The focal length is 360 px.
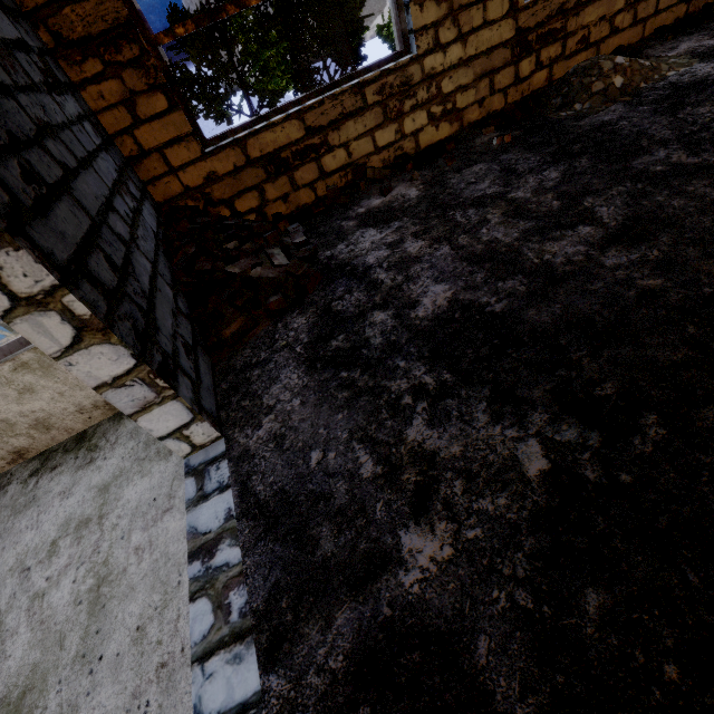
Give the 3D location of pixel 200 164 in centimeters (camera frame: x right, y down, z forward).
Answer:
(-187, -230, 427)

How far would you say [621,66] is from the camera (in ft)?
14.4

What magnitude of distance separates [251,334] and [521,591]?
2662 millimetres

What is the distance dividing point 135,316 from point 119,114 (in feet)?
10.0

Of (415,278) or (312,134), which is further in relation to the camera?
(312,134)

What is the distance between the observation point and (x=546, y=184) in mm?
3473

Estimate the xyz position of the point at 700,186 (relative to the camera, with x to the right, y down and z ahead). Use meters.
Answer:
(2.65, -1.32, 2.76)

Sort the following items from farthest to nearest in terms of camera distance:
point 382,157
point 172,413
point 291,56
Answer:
point 291,56
point 382,157
point 172,413

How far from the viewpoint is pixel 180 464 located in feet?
8.00

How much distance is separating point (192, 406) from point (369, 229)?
2705mm

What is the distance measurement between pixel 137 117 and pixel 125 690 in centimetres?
481

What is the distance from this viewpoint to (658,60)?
474 cm

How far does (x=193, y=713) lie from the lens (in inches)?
57.7

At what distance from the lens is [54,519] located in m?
2.44

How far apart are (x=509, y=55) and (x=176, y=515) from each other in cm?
661

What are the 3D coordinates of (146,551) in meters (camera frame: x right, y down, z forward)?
(-1.21, 1.12, 2.06)

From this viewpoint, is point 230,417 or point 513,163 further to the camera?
point 513,163

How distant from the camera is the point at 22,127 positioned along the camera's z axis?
200 cm

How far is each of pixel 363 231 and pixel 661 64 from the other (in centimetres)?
439

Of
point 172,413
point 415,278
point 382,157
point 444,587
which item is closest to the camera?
point 444,587

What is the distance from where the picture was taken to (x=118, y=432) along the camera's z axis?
288 cm

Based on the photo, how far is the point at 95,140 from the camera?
10.5 feet

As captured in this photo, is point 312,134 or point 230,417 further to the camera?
point 312,134
